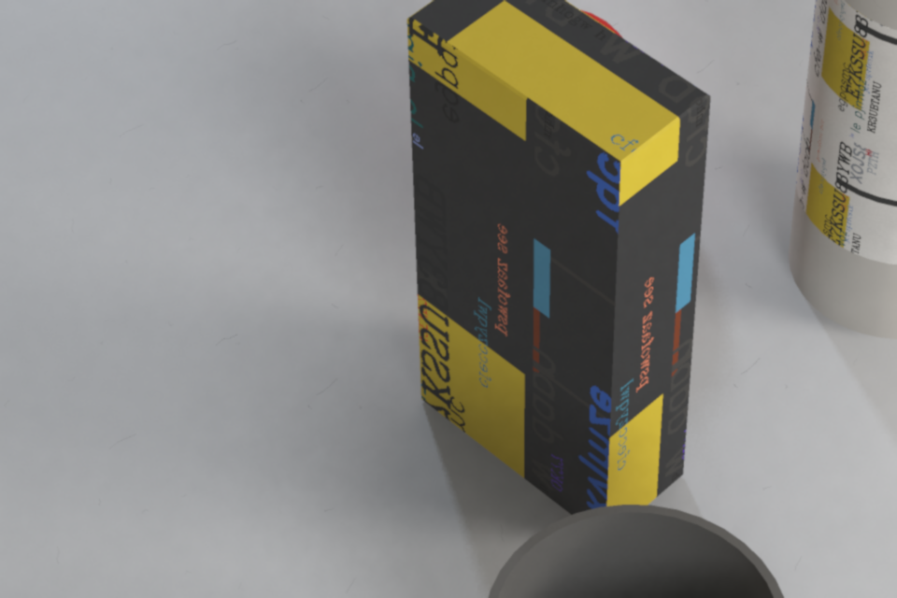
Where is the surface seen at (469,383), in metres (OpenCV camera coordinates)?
(0.007, 0.029, 1.002)

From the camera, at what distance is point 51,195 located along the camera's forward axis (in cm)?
110.3

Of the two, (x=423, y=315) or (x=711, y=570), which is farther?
(x=423, y=315)

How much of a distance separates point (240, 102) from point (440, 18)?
0.828 ft

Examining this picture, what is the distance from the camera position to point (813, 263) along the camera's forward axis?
3.434 feet

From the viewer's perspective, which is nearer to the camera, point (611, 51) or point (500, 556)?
point (611, 51)

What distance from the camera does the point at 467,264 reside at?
95.5 centimetres

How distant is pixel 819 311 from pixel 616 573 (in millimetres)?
180

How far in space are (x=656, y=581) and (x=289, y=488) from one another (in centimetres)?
15.1

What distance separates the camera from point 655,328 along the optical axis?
0.931 m

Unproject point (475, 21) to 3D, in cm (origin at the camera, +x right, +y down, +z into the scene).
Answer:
(0.8, -8.4, 89.2)

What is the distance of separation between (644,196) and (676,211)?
0.081 ft

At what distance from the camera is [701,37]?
1152 mm

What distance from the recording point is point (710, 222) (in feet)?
3.571

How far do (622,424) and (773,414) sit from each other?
0.096m

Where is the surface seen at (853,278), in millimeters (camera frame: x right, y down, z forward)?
(143, -7, 1034)

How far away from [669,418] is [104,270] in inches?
9.04

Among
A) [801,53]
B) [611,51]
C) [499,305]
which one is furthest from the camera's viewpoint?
[801,53]

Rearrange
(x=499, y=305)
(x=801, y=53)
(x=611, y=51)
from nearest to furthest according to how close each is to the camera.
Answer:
(x=611, y=51) < (x=499, y=305) < (x=801, y=53)

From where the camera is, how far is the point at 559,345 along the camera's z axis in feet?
3.086

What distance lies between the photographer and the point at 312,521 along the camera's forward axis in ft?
3.289

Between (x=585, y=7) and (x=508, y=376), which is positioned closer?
(x=508, y=376)

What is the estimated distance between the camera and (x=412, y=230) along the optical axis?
1.089 m
